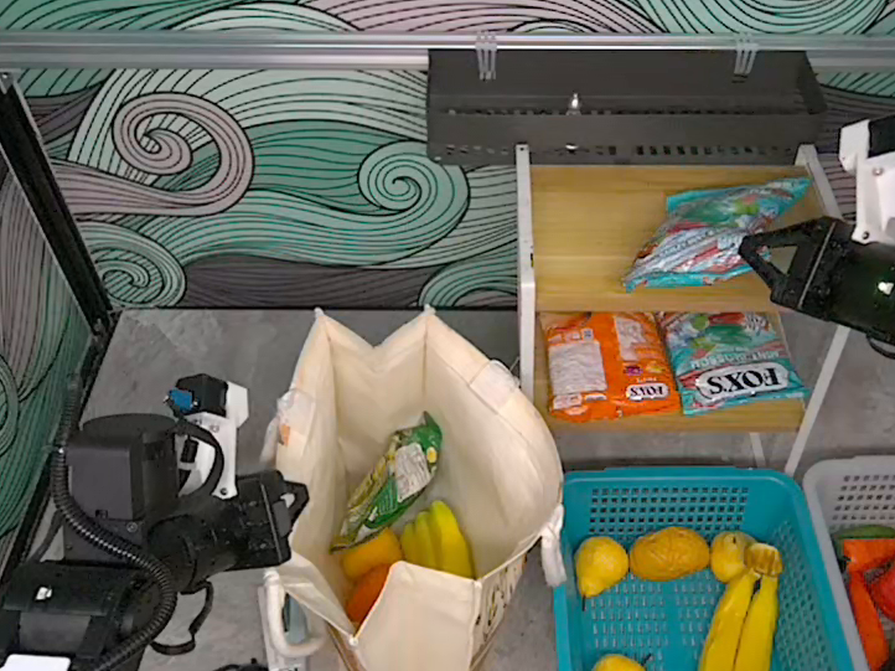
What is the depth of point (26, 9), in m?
0.950
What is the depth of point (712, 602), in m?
0.951
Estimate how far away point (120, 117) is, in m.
1.053
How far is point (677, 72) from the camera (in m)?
0.963
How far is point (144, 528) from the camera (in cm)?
55.2
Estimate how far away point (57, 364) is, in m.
1.179
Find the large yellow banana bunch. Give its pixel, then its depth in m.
(436, 538), 0.925 m
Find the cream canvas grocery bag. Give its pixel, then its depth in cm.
(420, 479), 95.4 cm
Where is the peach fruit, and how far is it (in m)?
(383, 550), 0.935 m
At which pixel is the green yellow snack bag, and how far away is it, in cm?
(403, 470), 93.9 cm
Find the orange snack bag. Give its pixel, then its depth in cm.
(603, 365), 93.4 cm
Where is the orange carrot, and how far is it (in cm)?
(858, 551), 93.6 cm
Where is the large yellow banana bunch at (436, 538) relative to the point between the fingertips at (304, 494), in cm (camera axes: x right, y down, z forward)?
10.2, 6.6, 16.8
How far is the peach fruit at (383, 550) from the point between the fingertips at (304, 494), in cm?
20.0
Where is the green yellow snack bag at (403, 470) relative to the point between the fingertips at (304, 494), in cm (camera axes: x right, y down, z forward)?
6.6, -0.3, 18.2
